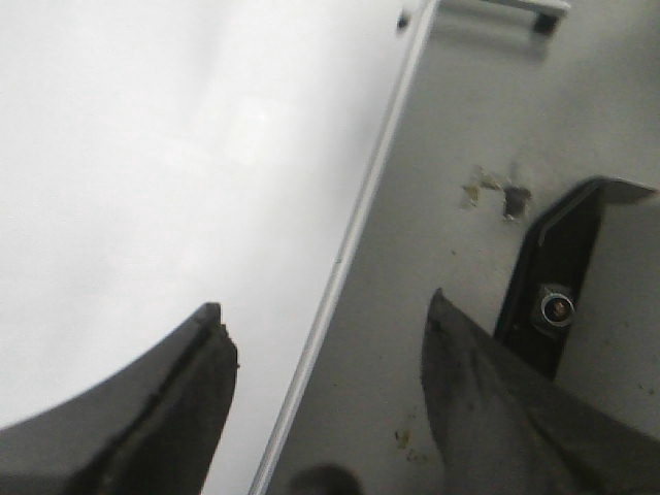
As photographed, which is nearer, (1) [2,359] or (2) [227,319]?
(1) [2,359]

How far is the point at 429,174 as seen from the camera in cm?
106.9

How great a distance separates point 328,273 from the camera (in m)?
0.42

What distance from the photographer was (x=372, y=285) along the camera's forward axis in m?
1.06

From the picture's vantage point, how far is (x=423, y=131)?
108.4 cm

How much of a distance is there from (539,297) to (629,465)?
0.88 m

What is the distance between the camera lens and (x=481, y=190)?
1045 millimetres

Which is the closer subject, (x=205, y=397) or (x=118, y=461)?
(x=118, y=461)

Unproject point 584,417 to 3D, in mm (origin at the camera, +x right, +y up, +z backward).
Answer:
(36, -28, -73)

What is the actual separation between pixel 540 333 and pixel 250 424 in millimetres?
629

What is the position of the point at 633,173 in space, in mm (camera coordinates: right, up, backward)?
(588, 99, -990)

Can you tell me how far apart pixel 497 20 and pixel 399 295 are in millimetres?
622

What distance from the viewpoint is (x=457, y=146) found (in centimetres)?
106.5

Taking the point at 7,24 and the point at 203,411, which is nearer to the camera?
the point at 203,411

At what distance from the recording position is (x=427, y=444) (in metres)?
1.00

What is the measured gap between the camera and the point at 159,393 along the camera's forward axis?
80 millimetres

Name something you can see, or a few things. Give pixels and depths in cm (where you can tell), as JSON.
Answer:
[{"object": "whiteboard", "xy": [135, 154]}, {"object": "thin grey metal edge strip", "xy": [351, 226], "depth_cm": 42.8}]

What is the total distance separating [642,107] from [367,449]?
2.851 feet
